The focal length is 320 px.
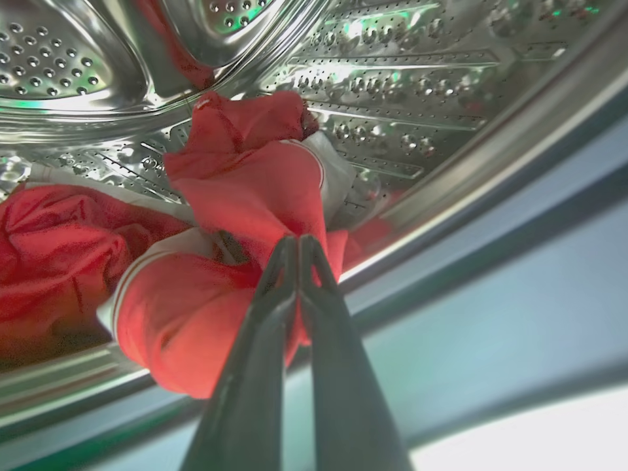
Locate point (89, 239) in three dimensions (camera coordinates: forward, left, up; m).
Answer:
(0.210, 0.148, -0.003)

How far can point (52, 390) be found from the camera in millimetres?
148

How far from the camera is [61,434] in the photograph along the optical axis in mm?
142

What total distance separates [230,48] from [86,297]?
0.944 ft

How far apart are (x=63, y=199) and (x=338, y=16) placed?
0.997ft

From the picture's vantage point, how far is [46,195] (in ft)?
0.699

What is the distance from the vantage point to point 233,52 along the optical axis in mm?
349

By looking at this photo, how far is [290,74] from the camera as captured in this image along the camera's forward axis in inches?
13.86

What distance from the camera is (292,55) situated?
0.353 m

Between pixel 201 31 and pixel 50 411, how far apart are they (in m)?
0.336

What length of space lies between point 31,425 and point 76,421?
1.8 centimetres

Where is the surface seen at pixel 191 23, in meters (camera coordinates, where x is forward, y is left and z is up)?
(0.308, 0.121, 0.209)

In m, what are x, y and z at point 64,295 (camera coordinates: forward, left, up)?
(0.191, 0.151, -0.036)

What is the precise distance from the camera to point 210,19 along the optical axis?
312 mm

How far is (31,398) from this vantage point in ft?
0.462

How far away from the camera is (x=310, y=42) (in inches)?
13.49
